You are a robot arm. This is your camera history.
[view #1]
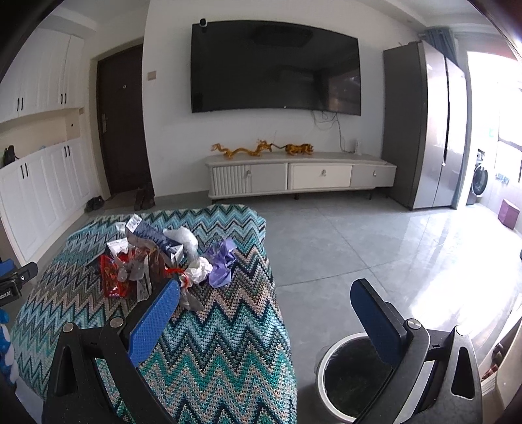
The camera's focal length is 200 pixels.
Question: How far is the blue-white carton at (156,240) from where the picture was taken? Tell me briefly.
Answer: Looks like 0.33 m.

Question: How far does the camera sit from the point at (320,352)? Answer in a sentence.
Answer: I'd say 0.61 m.

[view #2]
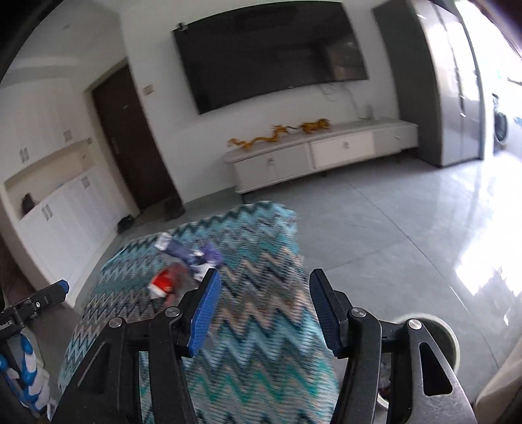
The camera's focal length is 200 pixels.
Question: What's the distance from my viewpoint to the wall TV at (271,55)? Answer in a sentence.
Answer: It's 1.22 m away.

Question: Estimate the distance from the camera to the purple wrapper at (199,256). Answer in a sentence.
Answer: I'd say 0.36 m.

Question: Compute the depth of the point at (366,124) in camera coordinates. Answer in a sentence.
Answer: It's 1.46 m away.

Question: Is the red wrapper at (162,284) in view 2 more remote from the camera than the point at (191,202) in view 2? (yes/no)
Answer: no

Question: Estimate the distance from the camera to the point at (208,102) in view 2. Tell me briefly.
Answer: Roughly 1.38 m.

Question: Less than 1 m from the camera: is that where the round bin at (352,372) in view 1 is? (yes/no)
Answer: yes

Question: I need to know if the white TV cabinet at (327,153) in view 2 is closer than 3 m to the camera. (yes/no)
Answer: yes

